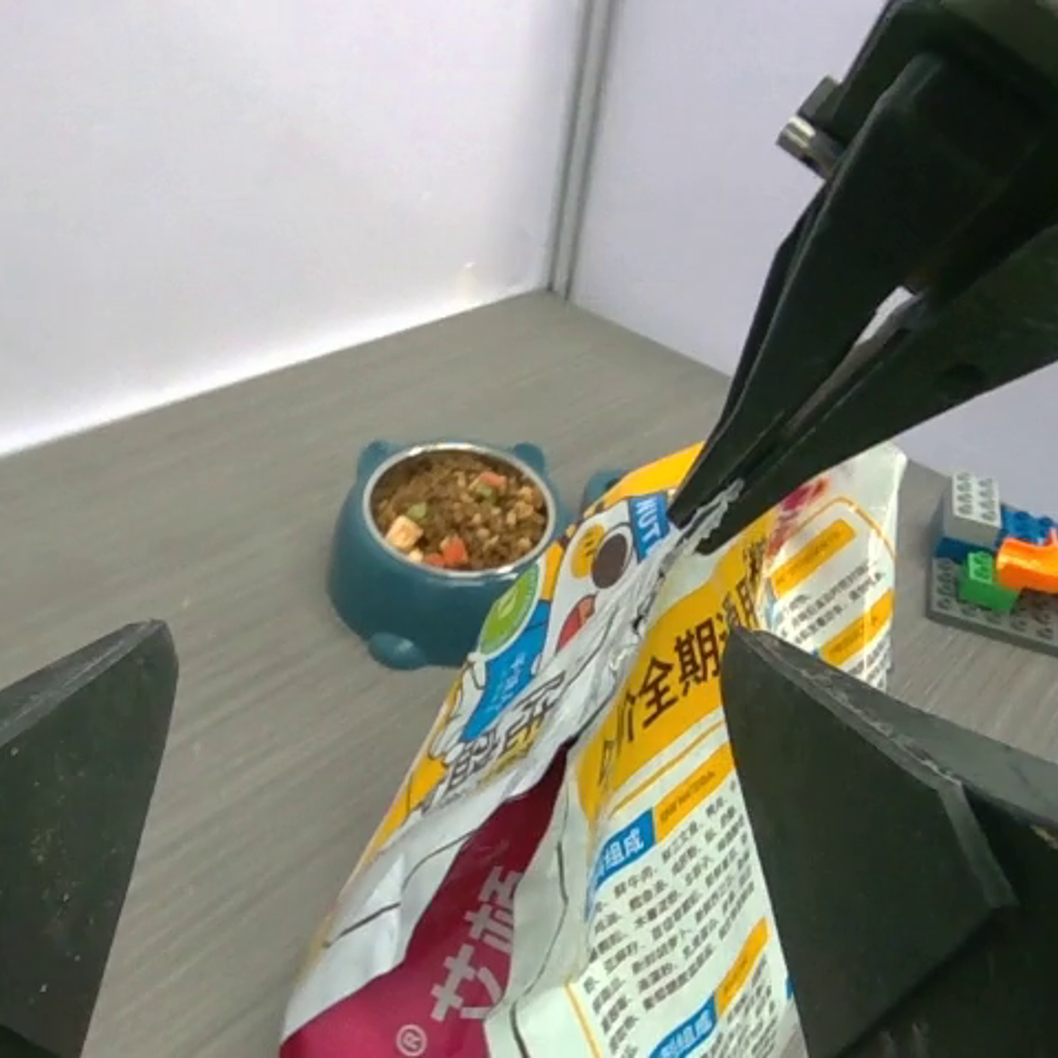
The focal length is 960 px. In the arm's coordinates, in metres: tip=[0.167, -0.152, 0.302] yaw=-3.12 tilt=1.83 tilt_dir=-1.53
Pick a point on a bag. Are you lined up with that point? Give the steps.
Bag: at (549, 924)
Spot straight below the gripper: below the image
Offset right in the image ≈ 0.035 m
Offset up in the image ≈ 0.025 m
Image right, in the arm's axes = (cos(yaw), sin(yaw)) = (cos(-3.12), sin(-3.12)) = (-1.000, -0.022)
Image up, in the arm's axes = (-sin(yaw), cos(yaw)) = (0.022, -1.000)
Move = offset right × image right + offset up × image up = 0.035 × (-1.000, -0.022) + 0.025 × (0.022, -1.000) = (-0.034, -0.026) m
New position = tip + move = (0.167, -0.152) + (-0.034, -0.026) = (0.133, -0.178) m
Distance to move = √((-0.034)² + (-0.026)²) = 0.043 m
Lined up (within 0.02 m)? 0.043 ≥ 0.02, so no
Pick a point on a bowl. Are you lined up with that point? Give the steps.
Bowl: at (406, 605)
Spot straight below the gripper: below the image
Offset right in the image ≈ -0.007 m
Offset up in the image ≈ 0.320 m
Image right, in the arm's axes = (cos(yaw), sin(yaw)) = (cos(-3.12), sin(-3.12)) = (-1.000, -0.022)
Image up, in the arm's axes = (-sin(yaw), cos(yaw)) = (0.022, -1.000)
Move = offset right × image right + offset up × image up = -0.007 × (-1.000, -0.022) + 0.320 × (0.022, -1.000) = (0.014, -0.320) m
New position = tip + move = (0.167, -0.152) + (0.014, -0.320) = (0.181, -0.472) m
Distance to move = √(0.014² + (-0.320)²) = 0.320 m
Lined up (within 0.02 m)? 0.320 ≥ 0.02, so no
